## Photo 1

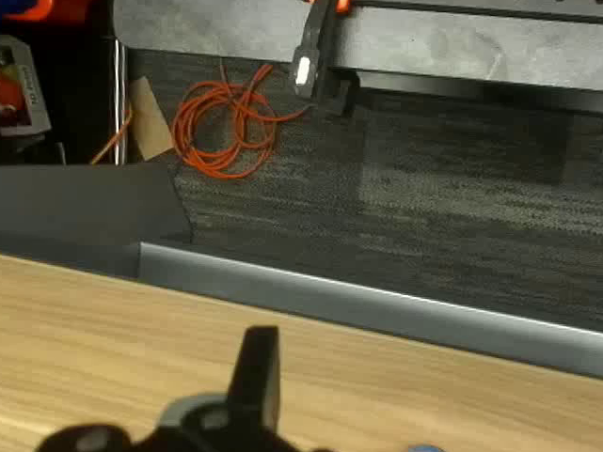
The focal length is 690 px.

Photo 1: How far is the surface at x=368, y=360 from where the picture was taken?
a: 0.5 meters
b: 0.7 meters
a
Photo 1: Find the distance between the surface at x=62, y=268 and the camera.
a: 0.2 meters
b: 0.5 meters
b
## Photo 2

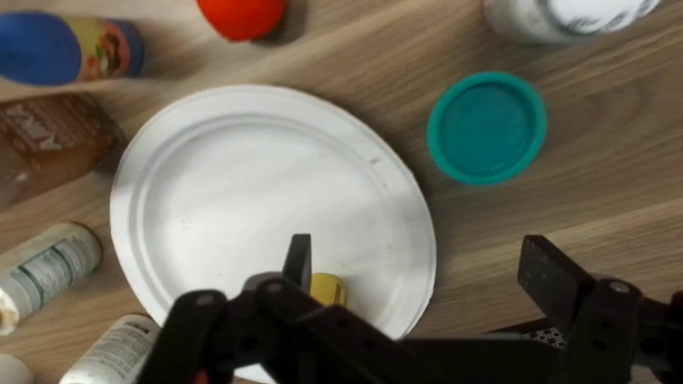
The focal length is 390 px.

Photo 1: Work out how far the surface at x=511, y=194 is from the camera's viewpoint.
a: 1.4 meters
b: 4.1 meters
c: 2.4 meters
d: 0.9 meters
a
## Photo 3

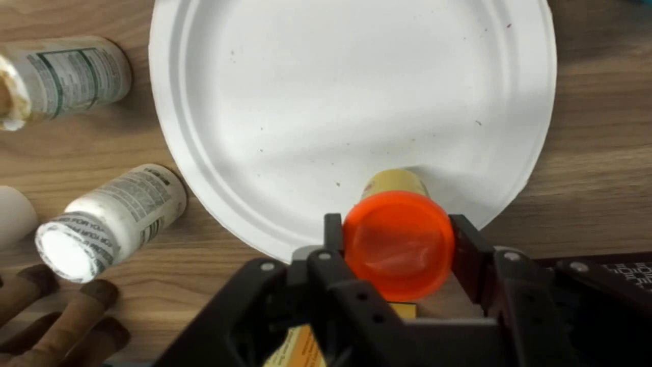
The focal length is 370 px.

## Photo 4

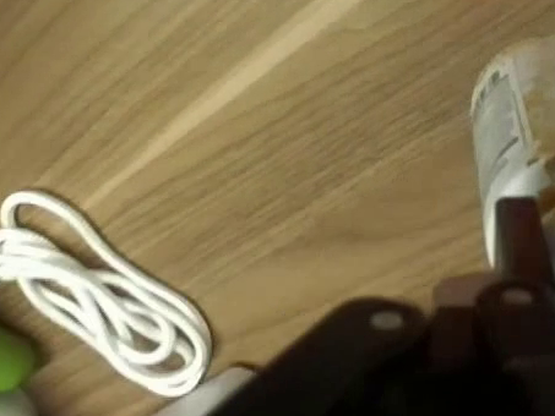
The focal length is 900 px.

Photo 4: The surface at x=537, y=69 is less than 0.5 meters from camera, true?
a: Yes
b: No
a
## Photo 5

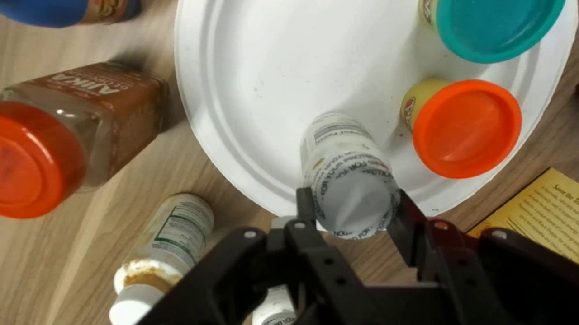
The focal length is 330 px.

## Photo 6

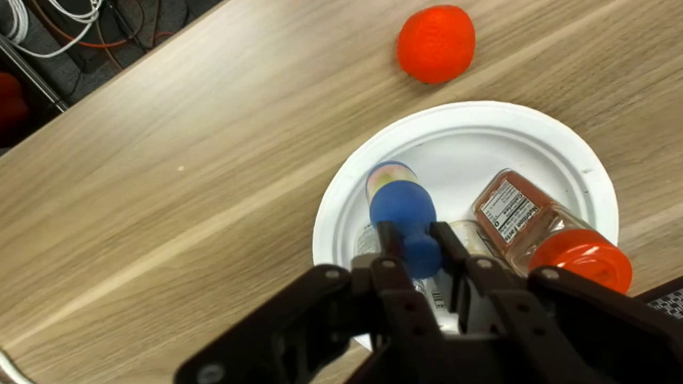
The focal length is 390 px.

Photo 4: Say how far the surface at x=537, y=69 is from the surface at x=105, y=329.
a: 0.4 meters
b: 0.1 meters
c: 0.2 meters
a
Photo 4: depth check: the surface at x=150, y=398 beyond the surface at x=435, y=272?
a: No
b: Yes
b
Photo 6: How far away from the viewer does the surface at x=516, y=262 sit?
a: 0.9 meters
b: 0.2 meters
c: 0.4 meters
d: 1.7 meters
b
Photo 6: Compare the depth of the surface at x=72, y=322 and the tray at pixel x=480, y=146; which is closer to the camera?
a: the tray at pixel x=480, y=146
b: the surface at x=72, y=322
a
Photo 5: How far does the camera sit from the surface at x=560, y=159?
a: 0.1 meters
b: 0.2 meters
b
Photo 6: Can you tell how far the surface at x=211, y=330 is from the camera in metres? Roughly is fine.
0.3 meters
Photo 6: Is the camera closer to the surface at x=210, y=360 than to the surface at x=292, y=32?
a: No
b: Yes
b
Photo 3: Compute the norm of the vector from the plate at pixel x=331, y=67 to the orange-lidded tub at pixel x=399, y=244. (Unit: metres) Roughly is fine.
0.1 meters
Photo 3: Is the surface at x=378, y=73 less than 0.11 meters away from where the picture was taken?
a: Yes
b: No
b
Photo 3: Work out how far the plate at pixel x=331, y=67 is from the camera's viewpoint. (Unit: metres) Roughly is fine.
0.2 meters
